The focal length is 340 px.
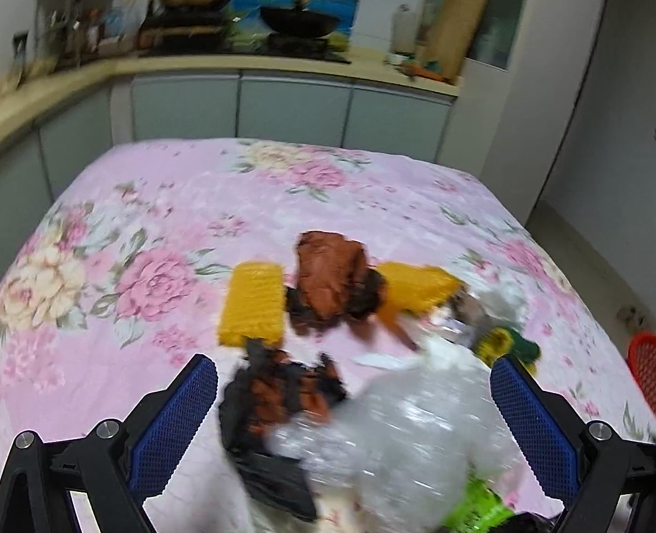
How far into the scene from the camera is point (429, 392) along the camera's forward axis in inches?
5.35

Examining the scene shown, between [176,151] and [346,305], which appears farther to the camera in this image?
[176,151]

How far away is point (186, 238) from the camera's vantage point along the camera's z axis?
1.039 feet

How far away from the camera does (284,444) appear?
0.140m

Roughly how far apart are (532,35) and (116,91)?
1.285 meters

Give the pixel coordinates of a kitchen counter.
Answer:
[74,79]

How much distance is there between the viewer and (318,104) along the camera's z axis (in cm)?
102.6

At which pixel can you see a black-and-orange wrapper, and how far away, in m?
(274, 401), 0.152 m

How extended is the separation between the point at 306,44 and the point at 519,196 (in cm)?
98.3

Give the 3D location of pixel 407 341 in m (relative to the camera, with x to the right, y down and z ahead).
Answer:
(0.063, 0.060, 0.264)

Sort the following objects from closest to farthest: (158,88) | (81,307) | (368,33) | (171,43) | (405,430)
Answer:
(405,430), (81,307), (158,88), (171,43), (368,33)

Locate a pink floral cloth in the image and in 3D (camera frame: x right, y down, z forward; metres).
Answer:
(130, 207), at (-0.225, -0.066, 0.337)

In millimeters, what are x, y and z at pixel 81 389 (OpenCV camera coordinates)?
(-172, 84, 180)

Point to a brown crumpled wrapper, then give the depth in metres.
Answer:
(332,279), 0.252 metres

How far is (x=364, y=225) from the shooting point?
383mm

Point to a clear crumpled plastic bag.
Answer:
(407, 446)

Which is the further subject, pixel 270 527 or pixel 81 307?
pixel 81 307

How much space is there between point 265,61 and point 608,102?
212.3 centimetres

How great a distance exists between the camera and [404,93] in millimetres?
1043

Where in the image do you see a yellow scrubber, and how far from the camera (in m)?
(253, 302), 0.247 m

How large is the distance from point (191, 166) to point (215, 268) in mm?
206

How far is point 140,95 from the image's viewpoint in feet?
2.875

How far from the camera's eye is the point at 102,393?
0.183 m
